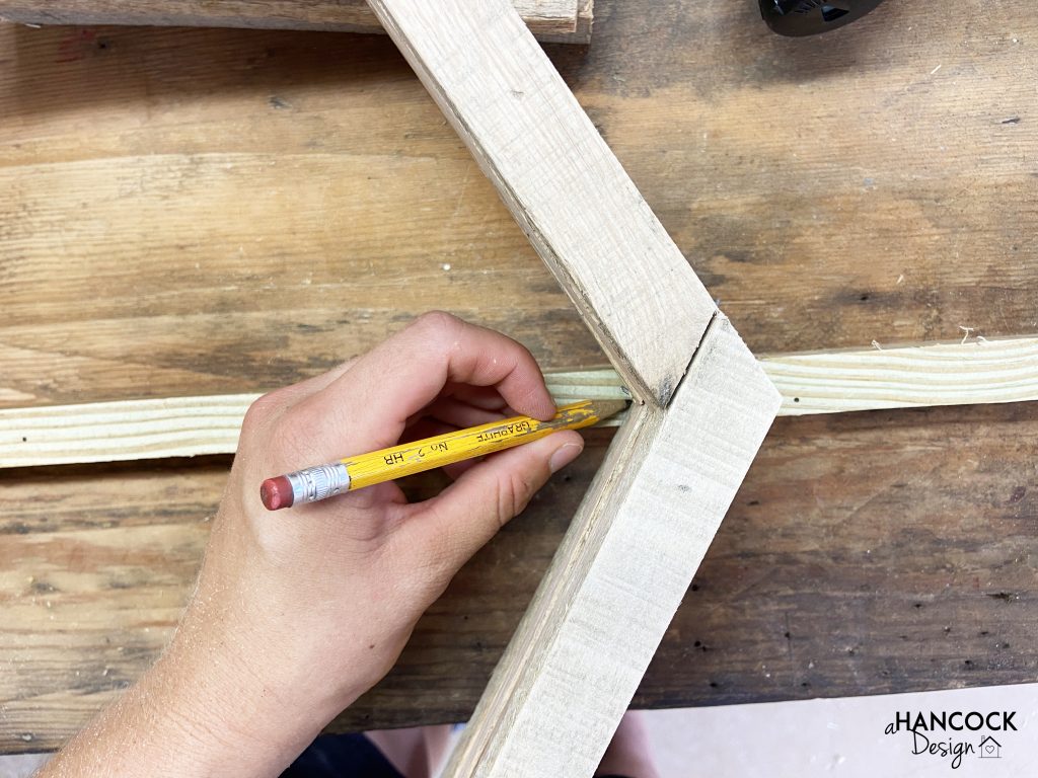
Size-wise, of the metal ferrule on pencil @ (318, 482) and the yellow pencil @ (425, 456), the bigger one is the yellow pencil.
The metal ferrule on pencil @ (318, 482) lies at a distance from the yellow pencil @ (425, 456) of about 0.03 metres.
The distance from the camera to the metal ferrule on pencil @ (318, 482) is 0.23 metres.
